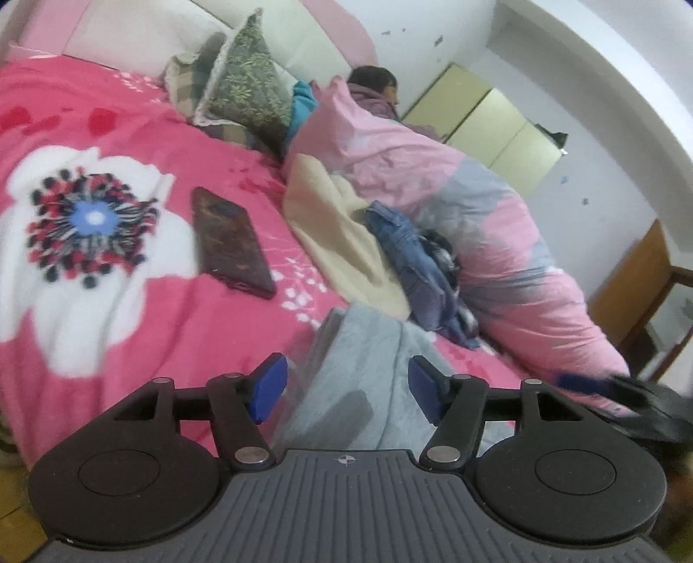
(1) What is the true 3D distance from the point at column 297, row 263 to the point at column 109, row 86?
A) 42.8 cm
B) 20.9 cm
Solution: A
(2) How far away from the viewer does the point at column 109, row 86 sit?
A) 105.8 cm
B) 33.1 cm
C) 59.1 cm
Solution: B
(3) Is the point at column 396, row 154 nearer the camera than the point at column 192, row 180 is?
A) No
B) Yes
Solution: A
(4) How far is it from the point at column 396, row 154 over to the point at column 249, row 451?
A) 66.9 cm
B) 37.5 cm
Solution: A
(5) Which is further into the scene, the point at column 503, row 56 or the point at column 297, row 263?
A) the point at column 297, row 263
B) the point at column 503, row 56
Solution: B
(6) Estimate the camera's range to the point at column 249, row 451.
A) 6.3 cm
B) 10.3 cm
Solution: A
